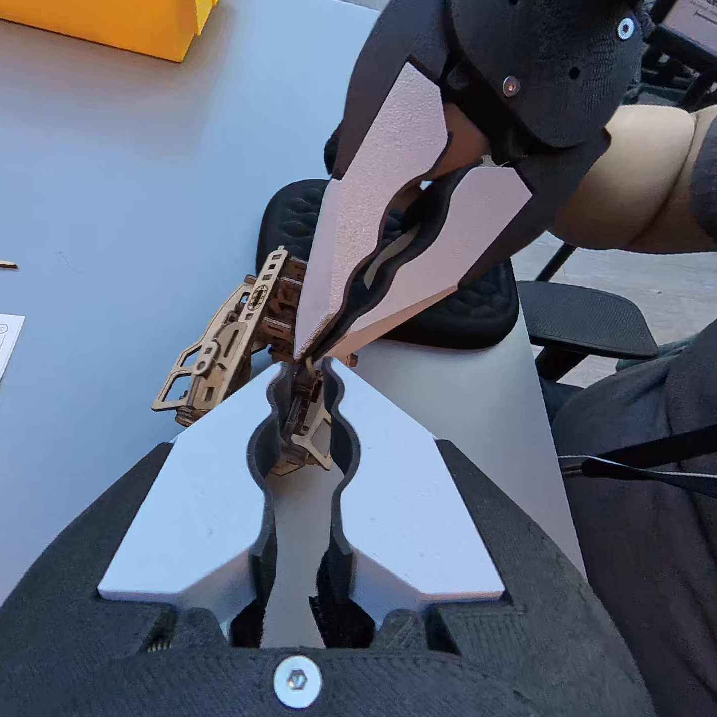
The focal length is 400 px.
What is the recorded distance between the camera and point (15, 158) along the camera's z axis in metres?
0.266

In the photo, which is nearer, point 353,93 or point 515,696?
point 515,696

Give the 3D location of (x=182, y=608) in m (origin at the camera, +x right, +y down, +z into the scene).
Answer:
(-0.028, 0.039, 0.056)

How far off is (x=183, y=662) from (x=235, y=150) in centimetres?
35.9

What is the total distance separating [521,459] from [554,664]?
209 millimetres

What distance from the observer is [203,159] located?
0.316 m

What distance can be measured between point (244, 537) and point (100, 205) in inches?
11.15

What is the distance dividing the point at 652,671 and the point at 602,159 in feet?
1.120

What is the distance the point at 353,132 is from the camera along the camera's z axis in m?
0.140

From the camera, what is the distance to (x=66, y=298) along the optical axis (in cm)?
22.1

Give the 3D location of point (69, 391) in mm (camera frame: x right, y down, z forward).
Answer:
(-151, 17, 193)

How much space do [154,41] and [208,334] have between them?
1.137 feet

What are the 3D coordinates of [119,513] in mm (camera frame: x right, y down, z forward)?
(-46, 30, 70)

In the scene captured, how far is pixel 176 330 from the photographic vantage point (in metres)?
0.230

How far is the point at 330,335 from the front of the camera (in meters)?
0.154

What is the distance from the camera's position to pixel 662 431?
0.310 meters

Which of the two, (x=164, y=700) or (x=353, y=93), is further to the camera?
(x=353, y=93)

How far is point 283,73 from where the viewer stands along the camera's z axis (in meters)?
0.411

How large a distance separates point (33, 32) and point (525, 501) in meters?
0.527

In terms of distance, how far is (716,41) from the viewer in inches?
27.07
